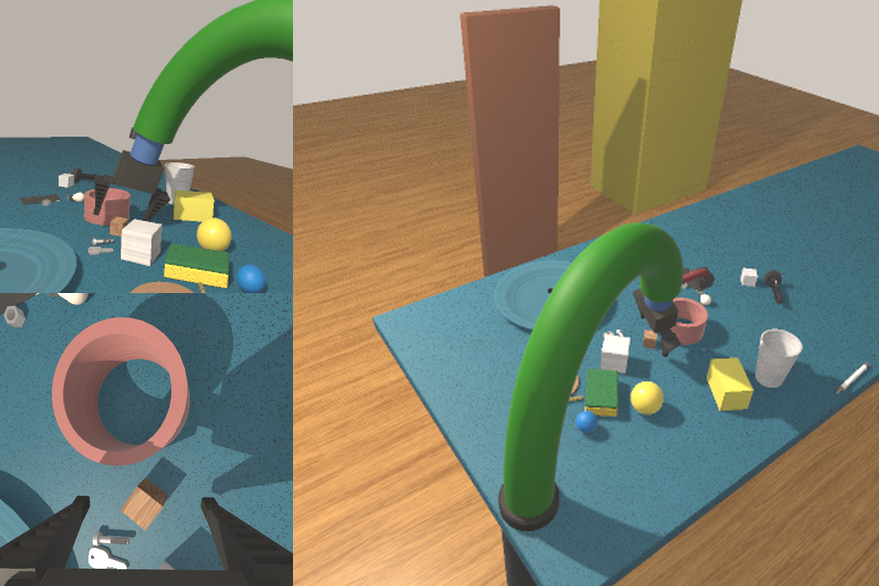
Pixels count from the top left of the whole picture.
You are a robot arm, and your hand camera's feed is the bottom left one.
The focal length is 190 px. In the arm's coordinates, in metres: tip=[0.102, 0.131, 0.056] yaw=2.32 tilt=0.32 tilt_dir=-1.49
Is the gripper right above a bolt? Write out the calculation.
Bolt: at (110, 539)
Going straight down, the gripper lands at: (152, 491)
Error right in the picture ~ -0.038 m
Error up in the picture ~ -0.047 m
Picture right, in the arm's axes = (cos(yaw), sin(yaw)) = (cos(2.32), sin(2.32)) = (-0.681, 0.732)
Picture up, in the arm's axes = (-sin(yaw), cos(yaw)) = (-0.732, -0.681)
Move = error right * picture right + error up * picture up = -0.038 * (-0.681, 0.732) + (-0.047) * (-0.732, -0.681) = (0.060, 0.004) m
New position = tip + move = (0.102, 0.131) + (0.060, 0.004) = (0.162, 0.135) m
Length of the move = sqrt(0.060**2 + 0.004**2) = 0.060 m
Lined up (within 0.02 m)? 0.060 >= 0.02, so no
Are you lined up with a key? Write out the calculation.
Key: at (104, 559)
Going straight down, the gripper lands at: (152, 491)
Error right in the picture ~ -0.046 m
Error up in the picture ~ -0.071 m
Picture right, in the arm's axes = (cos(yaw), sin(yaw)) = (cos(2.32), sin(2.32)) = (-0.681, 0.732)
Picture up, in the arm's axes = (-sin(yaw), cos(yaw)) = (-0.732, -0.681)
Move = error right * picture right + error up * picture up = -0.046 * (-0.681, 0.732) + (-0.071) * (-0.732, -0.681) = (0.083, 0.015) m
New position = tip + move = (0.102, 0.131) + (0.083, 0.015) = (0.185, 0.146) m
Length of the move = sqrt(0.083**2 + 0.015**2) = 0.084 m
Lined up (within 0.02 m)? 0.084 >= 0.02, so no
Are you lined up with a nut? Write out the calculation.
Nut: at (11, 315)
Going straight down, the gripper lands at: (152, 491)
Error right in the picture ~ -0.148 m
Error up in the picture ~ 0.169 m
Picture right, in the arm's axes = (cos(yaw), sin(yaw)) = (cos(2.32), sin(2.32)) = (-0.681, 0.732)
Picture up, in the arm's axes = (-sin(yaw), cos(yaw)) = (-0.732, -0.681)
Move = error right * picture right + error up * picture up = -0.148 * (-0.681, 0.732) + 0.169 * (-0.732, -0.681) = (-0.023, -0.223) m
New position = tip + move = (0.102, 0.131) + (-0.023, -0.223) = (0.079, -0.092) m
Length of the move = sqrt((-0.023)**2 + (-0.223)**2) = 0.224 m
Lined up (within 0.02 m)? 0.224 >= 0.02, so no
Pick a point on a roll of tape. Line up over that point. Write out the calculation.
Roll of tape: at (89, 376)
Going straight down, the gripper lands at: (152, 491)
Error right in the picture ~ -0.049 m
Error up in the picture ~ 0.099 m
Picture right, in the arm's axes = (cos(yaw), sin(yaw)) = (cos(2.32), sin(2.32)) = (-0.681, 0.732)
Picture up, in the arm's axes = (-sin(yaw), cos(yaw)) = (-0.732, -0.681)
Move = error right * picture right + error up * picture up = -0.049 * (-0.681, 0.732) + 0.099 * (-0.732, -0.681) = (-0.039, -0.103) m
New position = tip + move = (0.102, 0.131) + (-0.039, -0.103) = (0.063, 0.028) m
Length of the move = sqrt((-0.039)**2 + (-0.103)**2) = 0.110 m
Lined up before the move (within 0.02 m)? 0.110 >= 0.02, so no
